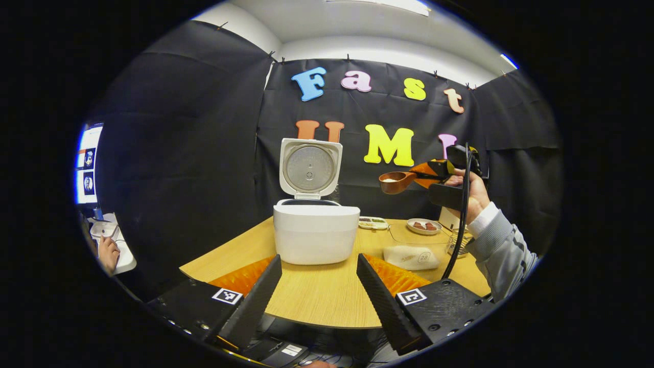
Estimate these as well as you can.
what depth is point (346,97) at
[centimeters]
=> About 97.5 cm
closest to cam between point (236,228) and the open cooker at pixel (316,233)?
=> The open cooker at pixel (316,233)
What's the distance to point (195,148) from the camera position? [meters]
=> About 0.615 m
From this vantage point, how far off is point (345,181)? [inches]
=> About 40.0 in
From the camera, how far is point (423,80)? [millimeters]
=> About 849 mm
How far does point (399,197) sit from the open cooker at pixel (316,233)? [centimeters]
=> About 77.4 cm
